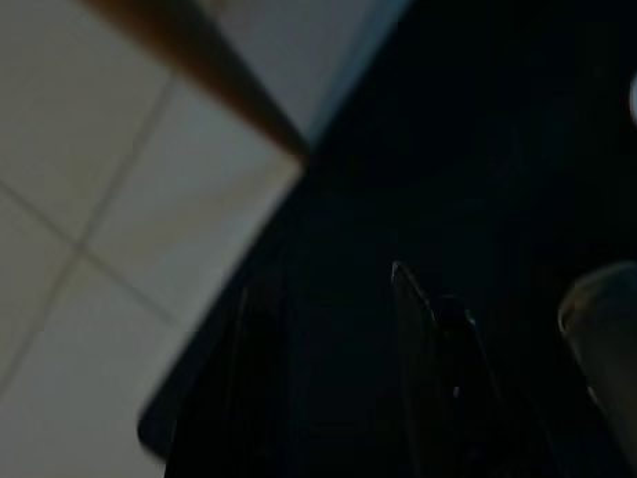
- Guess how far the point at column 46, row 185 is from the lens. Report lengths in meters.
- The camera is 0.78 m from the point at column 46, row 185.
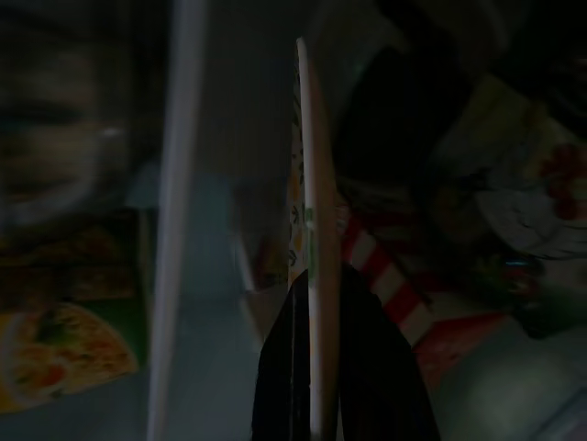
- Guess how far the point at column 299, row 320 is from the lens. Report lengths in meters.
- The camera is 0.07 m from the point at column 299, row 320.
